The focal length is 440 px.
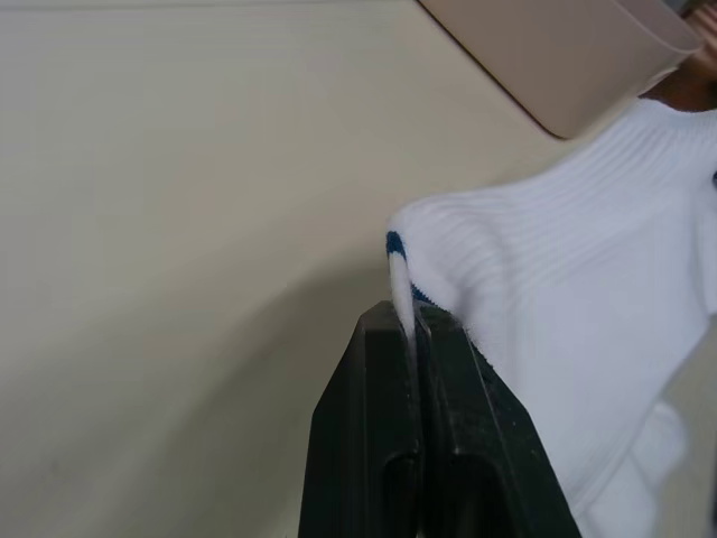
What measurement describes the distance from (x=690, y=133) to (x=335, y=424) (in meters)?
0.164

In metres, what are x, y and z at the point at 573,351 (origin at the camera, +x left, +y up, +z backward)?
(-0.060, -0.024, -0.124)

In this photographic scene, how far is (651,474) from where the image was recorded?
0.623 feet

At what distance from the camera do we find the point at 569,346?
0.123m

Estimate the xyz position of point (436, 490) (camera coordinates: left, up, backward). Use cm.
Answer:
(-1.1, -3.0, -6.0)

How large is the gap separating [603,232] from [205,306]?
0.458 ft

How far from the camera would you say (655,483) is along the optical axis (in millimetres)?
190

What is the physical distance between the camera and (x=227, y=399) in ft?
0.490

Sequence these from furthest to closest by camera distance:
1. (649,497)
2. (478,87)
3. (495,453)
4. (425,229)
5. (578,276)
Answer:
(478,87) > (649,497) > (578,276) > (425,229) > (495,453)

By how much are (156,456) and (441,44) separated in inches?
15.69

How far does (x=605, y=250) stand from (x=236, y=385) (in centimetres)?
12.9

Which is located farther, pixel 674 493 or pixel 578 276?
pixel 674 493

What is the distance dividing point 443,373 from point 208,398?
0.106 m

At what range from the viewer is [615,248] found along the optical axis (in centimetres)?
14.0

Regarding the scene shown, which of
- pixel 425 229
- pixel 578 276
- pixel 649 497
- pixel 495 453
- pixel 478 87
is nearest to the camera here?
pixel 495 453

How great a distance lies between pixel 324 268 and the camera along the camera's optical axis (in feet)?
0.650

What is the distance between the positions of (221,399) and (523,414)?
0.112m

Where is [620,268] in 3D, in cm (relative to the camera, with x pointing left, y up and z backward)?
(-8.4, 0.0, -14.1)

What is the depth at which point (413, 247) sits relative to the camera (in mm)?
96

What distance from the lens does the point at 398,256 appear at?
0.289ft

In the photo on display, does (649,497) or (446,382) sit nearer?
(446,382)

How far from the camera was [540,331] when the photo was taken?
0.121 meters

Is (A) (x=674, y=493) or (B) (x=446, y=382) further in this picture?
(A) (x=674, y=493)
